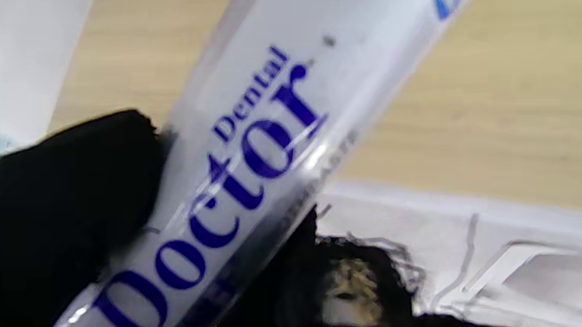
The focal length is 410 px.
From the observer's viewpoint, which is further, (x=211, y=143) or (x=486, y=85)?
(x=486, y=85)

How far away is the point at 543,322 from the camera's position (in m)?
0.425

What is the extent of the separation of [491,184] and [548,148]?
0.303ft

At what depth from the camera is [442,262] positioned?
45.4 cm

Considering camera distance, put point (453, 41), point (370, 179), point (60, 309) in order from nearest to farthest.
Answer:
point (60, 309), point (453, 41), point (370, 179)

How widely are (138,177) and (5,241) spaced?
0.078ft

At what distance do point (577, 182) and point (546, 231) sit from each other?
10.7 cm

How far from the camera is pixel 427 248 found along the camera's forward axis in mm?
463

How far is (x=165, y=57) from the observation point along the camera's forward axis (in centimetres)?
32.1

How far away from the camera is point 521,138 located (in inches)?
12.43

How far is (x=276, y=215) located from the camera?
7.4 cm

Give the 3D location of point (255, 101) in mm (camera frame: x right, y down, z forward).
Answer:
(-6, -10, 70)

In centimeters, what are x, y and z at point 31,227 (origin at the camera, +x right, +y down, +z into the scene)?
(-4.0, 1.0, 5.9)

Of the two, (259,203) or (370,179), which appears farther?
(370,179)

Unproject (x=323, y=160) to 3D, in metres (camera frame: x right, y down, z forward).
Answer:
(0.005, 0.000, 0.075)

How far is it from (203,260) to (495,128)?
0.289 meters

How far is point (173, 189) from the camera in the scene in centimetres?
7.1

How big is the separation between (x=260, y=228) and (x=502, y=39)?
20.1 centimetres

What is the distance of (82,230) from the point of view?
0.063 m

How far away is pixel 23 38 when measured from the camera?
193mm

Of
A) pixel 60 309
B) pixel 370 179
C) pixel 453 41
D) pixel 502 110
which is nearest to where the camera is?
pixel 60 309

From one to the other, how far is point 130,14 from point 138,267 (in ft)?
0.823

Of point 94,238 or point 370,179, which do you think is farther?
point 370,179
